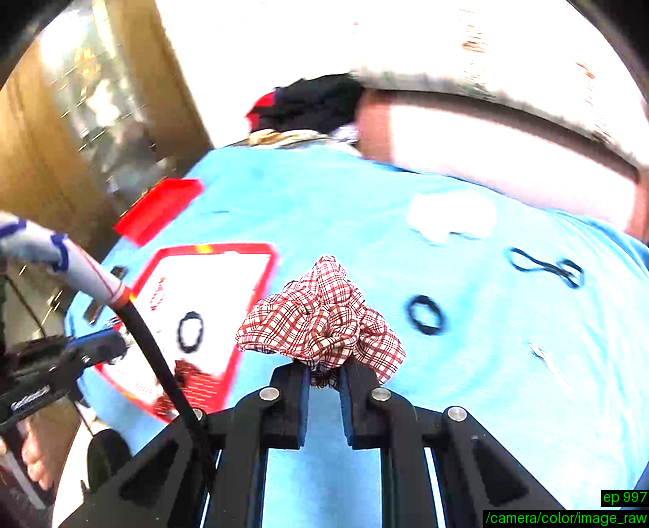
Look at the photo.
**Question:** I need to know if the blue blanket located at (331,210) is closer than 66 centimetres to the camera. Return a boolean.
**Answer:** true

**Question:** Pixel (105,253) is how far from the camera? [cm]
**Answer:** 75.3

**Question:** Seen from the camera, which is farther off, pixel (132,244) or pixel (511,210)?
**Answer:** pixel (132,244)

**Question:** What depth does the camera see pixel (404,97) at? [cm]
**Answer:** 40.2

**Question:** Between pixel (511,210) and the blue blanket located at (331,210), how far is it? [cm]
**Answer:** 33.3

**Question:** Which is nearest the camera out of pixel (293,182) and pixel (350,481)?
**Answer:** pixel (350,481)

